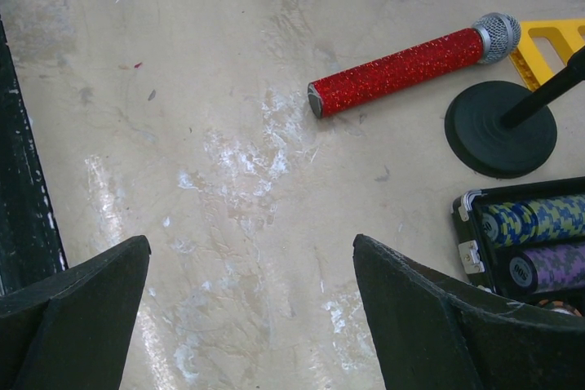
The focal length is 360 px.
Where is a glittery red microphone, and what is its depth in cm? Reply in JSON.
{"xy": [480, 44], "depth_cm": 36.5}
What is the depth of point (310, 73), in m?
0.406
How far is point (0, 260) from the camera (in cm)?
35.4
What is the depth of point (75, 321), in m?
0.088
